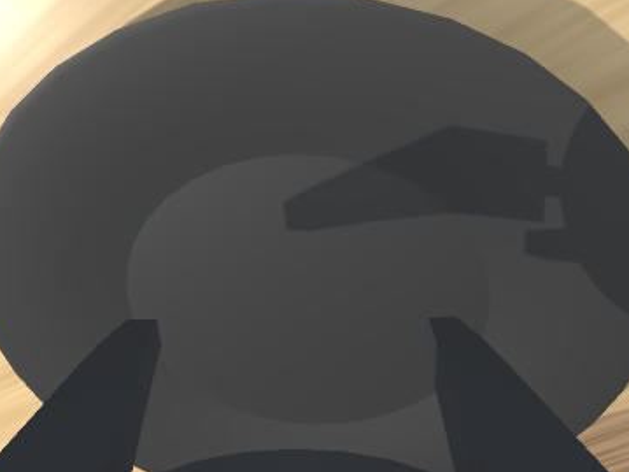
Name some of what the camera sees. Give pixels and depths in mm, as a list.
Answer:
- plate (312, 225): 208 mm

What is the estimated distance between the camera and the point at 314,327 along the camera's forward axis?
0.237m

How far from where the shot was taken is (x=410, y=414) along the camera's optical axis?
0.264 metres

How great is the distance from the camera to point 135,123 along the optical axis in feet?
0.590

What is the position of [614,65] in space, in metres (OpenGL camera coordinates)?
(0.083, 0.047, -0.176)

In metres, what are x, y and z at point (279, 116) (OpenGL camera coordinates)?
(-0.010, 0.034, -0.180)

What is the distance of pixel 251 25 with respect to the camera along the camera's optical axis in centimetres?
15.6

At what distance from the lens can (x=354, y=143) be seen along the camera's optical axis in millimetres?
187

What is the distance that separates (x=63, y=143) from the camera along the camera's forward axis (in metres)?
0.182

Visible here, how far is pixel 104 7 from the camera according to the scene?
0.174m

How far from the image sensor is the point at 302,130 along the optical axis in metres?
0.184
